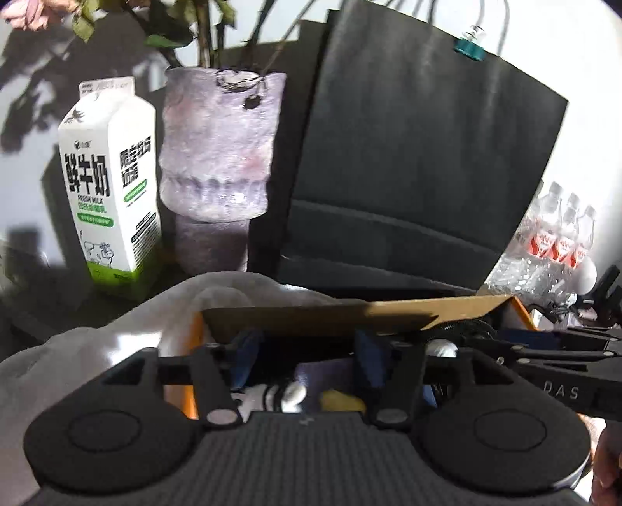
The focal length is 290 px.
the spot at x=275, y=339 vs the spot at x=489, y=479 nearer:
spot at x=489, y=479
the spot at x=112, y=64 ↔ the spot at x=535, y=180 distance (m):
0.537
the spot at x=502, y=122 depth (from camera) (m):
0.207
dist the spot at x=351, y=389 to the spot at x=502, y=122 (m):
0.271
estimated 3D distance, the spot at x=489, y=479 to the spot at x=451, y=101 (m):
0.270
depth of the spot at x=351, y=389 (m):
0.194
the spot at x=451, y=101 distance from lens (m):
0.209
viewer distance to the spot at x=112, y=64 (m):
0.259
